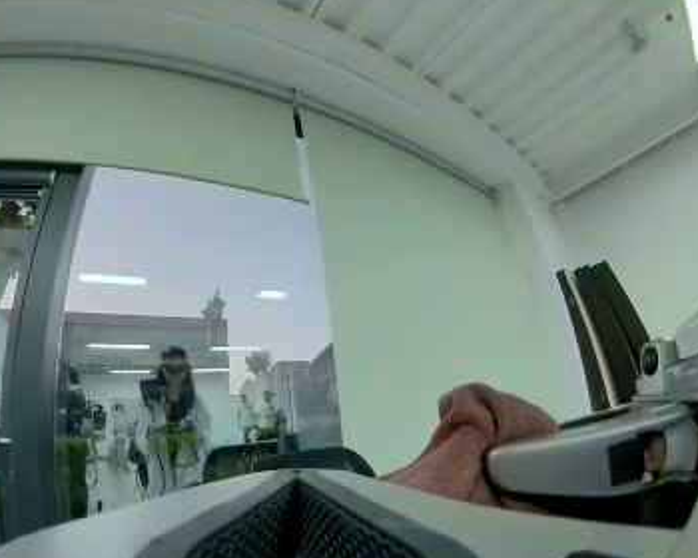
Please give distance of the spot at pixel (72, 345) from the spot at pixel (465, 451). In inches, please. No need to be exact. 36 inches.
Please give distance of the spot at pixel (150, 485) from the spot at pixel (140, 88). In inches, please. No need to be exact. 57 inches.
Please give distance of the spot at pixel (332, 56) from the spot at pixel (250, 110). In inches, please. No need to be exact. 22 inches.
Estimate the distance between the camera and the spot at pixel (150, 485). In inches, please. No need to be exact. 22 inches.
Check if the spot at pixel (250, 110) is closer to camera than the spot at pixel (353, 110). Yes.
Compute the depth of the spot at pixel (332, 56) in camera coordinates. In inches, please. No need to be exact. 56 inches.
